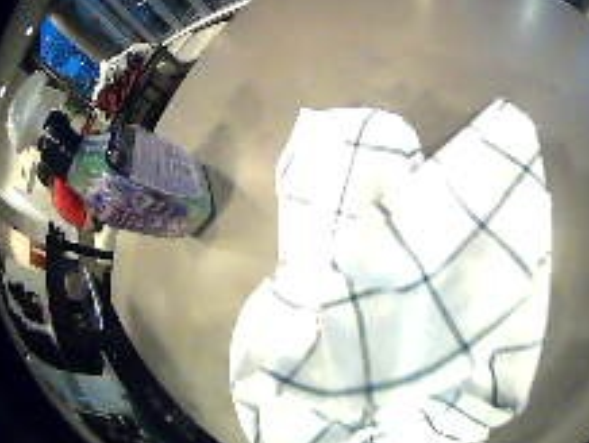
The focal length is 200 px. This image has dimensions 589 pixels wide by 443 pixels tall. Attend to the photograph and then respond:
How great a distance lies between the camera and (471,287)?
92 mm

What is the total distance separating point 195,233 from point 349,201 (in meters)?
0.206

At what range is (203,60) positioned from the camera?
381 millimetres

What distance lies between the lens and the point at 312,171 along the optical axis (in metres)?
0.167

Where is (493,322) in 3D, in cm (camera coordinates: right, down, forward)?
(11.2, 7.1, 8.1)

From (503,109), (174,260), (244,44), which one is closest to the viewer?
(503,109)

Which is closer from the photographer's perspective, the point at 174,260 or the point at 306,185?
the point at 306,185

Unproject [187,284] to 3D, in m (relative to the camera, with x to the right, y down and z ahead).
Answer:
(-0.139, 0.085, 0.256)

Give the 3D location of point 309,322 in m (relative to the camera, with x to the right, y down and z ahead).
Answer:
(0.008, 0.071, 0.140)

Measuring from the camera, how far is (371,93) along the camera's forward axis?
0.174 m

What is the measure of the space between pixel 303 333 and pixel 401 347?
2.55 inches

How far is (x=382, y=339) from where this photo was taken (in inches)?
4.37

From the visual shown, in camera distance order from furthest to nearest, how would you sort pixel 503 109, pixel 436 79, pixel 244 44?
pixel 244 44
pixel 436 79
pixel 503 109

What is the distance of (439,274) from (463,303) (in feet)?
0.081

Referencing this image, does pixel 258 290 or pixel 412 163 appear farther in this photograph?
pixel 258 290

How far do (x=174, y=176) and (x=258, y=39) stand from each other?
311mm

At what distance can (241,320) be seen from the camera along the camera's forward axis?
0.171 metres

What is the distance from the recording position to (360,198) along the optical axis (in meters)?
0.144

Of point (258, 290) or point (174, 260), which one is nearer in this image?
point (258, 290)

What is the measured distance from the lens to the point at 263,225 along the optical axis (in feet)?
0.698

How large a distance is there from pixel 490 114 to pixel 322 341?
0.224m

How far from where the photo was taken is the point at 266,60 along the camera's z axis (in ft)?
0.874

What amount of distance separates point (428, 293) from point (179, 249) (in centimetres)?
29.0
